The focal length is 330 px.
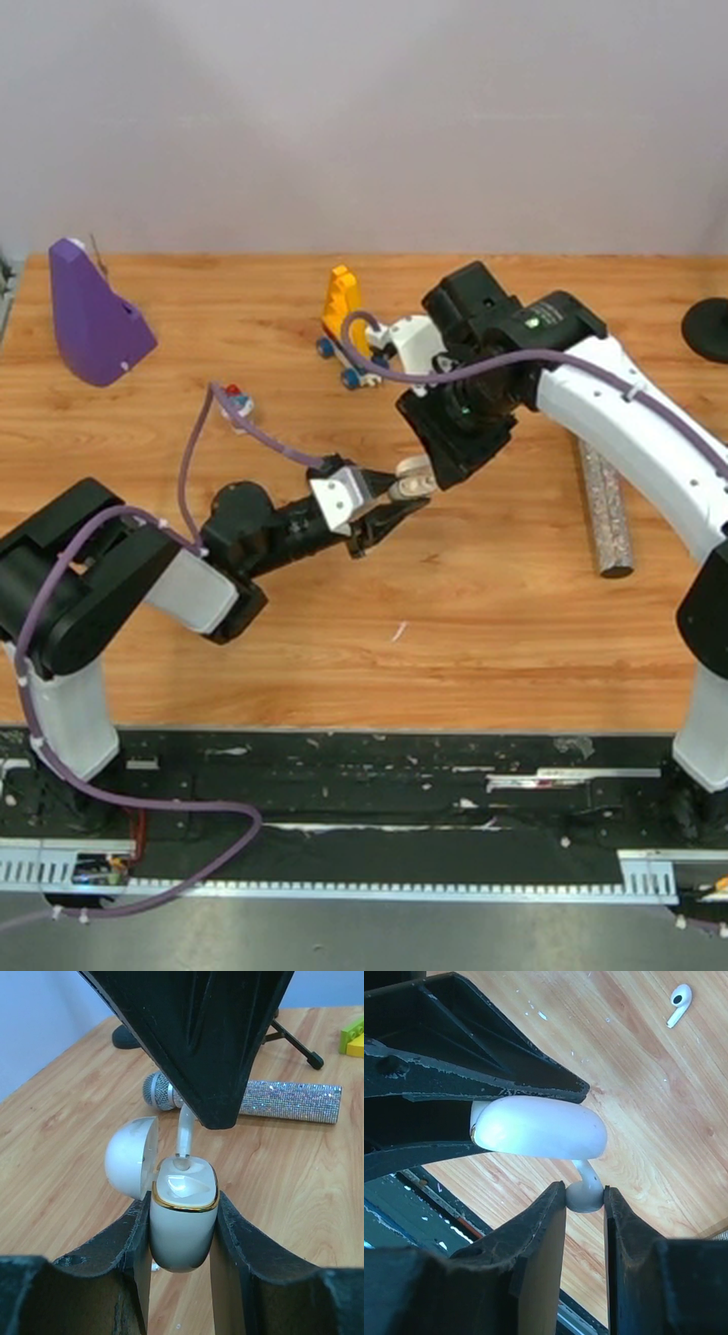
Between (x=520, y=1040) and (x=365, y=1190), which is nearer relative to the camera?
(x=520, y=1040)

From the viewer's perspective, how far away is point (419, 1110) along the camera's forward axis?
0.510ft

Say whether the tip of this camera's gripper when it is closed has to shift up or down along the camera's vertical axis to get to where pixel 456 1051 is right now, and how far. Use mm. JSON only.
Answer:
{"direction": "up", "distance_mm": 58}

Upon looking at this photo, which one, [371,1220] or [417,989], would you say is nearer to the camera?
[417,989]

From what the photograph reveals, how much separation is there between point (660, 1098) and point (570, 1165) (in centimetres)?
11.2

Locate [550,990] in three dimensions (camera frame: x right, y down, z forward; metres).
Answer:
(0.005, -0.129, 0.261)

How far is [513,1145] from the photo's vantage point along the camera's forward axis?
12.2 centimetres

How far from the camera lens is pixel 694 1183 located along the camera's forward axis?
304mm

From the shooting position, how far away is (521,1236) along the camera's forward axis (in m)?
0.09

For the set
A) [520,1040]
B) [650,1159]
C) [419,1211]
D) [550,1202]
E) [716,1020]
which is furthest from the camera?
[419,1211]

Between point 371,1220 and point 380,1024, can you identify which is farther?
point 371,1220

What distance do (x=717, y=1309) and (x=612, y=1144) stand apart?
28.5 centimetres

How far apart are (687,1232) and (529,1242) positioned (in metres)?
0.30

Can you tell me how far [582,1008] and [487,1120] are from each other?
0.18 metres

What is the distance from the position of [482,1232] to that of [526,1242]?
366mm

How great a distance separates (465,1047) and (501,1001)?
158 millimetres

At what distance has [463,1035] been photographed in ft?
0.45

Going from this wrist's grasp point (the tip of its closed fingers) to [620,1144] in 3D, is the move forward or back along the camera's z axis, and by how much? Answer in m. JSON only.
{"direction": "forward", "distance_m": 0.157}

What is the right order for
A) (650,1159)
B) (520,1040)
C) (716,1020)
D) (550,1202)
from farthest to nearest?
(650,1159) → (716,1020) → (520,1040) → (550,1202)

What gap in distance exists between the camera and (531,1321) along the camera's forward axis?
7.6 cm

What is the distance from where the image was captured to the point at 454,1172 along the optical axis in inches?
14.63

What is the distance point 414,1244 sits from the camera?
439 millimetres

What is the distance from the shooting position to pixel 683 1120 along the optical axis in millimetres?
278

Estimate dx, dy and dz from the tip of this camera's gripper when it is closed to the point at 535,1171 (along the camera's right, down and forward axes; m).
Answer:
(-0.027, 0.001, 0.195)

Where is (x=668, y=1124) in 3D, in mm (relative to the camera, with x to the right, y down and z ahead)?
(112, -26, 284)

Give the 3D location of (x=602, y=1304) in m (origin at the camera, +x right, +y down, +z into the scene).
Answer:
(0.074, 0.195, 0.414)

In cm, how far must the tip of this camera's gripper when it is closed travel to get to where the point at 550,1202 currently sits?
3.7
